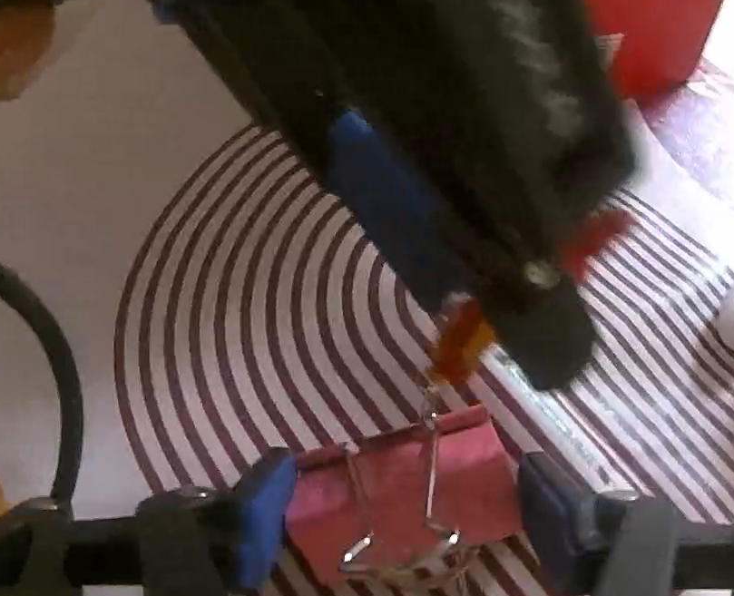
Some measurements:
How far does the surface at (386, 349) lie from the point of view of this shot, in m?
0.201 m.

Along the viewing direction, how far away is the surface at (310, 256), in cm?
22.4 cm.

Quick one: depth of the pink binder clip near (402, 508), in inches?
5.6 in.

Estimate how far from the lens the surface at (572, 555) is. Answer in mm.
97 mm.

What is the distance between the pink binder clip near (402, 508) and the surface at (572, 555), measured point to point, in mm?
53 mm.

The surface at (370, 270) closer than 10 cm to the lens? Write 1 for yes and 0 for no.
0

